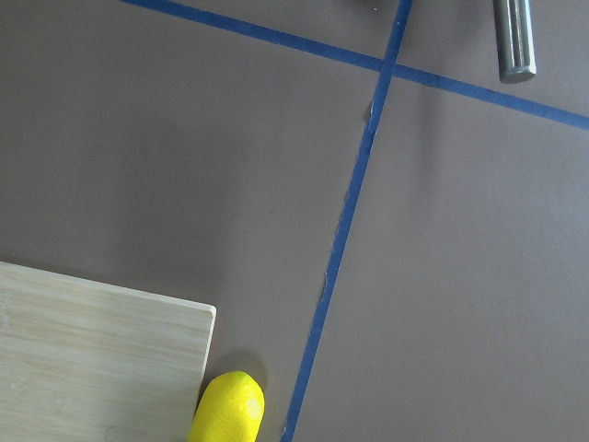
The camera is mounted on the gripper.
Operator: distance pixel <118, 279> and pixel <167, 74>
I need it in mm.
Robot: 176
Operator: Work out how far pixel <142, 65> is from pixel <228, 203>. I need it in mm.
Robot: 131
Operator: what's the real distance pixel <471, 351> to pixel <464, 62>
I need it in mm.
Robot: 250
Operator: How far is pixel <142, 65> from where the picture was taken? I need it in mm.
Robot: 346
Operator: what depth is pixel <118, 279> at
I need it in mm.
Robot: 361
